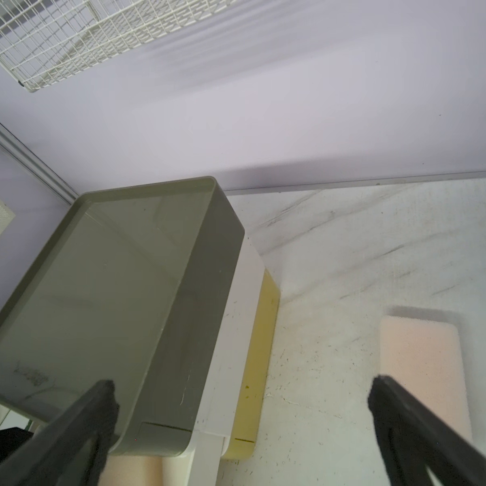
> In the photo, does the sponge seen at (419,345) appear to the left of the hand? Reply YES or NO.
NO
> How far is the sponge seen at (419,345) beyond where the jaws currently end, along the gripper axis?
Around 15 centimetres
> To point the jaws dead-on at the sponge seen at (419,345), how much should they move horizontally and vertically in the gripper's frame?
Right 18 centimetres / down 13 centimetres
